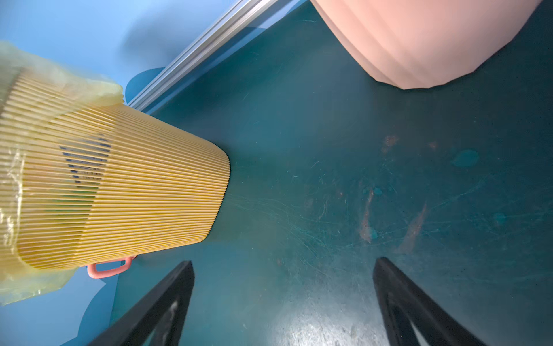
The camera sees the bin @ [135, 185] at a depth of 0.26 m.
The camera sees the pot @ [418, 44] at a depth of 0.15 m.
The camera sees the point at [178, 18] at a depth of 0.41 m.
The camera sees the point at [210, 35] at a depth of 0.39 m.
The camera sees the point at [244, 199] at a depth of 0.36 m.
